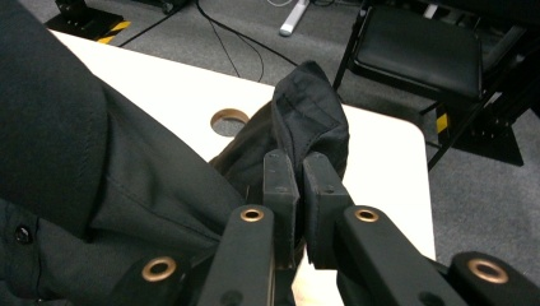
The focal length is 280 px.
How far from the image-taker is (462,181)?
1144mm

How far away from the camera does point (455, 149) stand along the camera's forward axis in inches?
49.07

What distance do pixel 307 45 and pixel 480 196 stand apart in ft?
3.710

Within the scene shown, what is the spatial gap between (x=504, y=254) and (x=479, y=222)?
12.3 cm

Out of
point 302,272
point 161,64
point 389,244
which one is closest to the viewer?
point 389,244

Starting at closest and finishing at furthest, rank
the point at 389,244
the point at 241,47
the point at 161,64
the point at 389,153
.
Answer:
the point at 389,244
the point at 389,153
the point at 161,64
the point at 241,47

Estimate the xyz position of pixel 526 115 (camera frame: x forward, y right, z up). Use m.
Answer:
(1.444, 1.349, 0.196)

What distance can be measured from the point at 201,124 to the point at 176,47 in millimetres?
1299

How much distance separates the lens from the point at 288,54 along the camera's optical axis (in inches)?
59.98

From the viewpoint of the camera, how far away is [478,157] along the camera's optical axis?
123.6cm

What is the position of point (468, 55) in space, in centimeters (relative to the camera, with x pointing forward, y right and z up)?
(90.1, 65.1, 31.9)

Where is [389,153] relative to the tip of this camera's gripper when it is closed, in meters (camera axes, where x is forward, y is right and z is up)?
(0.237, 0.142, 0.005)

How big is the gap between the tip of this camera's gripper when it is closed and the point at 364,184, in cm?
23.0

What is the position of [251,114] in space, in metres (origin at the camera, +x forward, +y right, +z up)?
(0.362, -0.024, 0.050)

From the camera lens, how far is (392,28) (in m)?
0.945

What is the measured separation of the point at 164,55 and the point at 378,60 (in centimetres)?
106.4

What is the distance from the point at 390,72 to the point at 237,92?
25.19 inches

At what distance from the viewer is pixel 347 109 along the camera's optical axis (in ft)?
1.276

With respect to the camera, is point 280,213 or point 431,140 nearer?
point 280,213

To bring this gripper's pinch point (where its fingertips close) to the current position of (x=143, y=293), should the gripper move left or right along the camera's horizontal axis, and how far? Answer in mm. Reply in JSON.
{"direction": "left", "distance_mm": 32}

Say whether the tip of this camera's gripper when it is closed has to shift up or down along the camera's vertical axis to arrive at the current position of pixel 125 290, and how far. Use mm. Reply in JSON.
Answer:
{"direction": "down", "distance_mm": 19}

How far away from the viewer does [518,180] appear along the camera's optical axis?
3.877 feet

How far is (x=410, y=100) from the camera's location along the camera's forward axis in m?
1.390

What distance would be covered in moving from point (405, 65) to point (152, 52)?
1.199m

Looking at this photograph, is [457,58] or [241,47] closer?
[457,58]

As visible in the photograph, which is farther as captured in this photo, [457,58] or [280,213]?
[457,58]

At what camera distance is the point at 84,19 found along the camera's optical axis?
1.460 m
